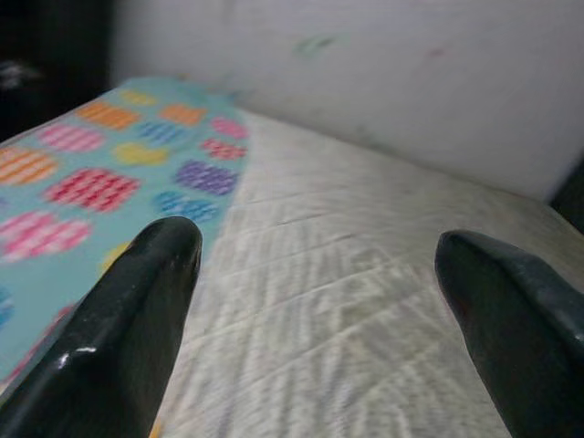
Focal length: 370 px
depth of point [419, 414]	51.9 centimeters
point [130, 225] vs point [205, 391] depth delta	20.5 centimeters
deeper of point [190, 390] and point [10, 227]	point [10, 227]
